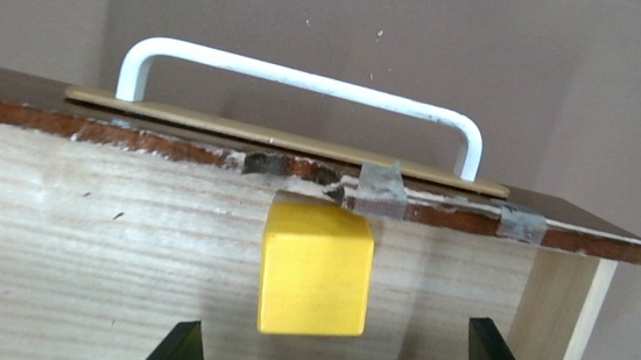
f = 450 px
### in gripper frame, up/down to the yellow block?
Up: 1.9 centimetres

### How far would the fingers have to move in a straight line to touch the white U-shaped bar handle?
(A) 26.8 centimetres (B) 13.6 centimetres
B

### From the jaws, how far left or right is the yellow block?
Left: 1.0 centimetres

### tcp to the yellow block along the approach axis, how far
(A) 3.5 centimetres (B) 15.3 centimetres (C) 7.3 centimetres (D) 32.0 centimetres
A

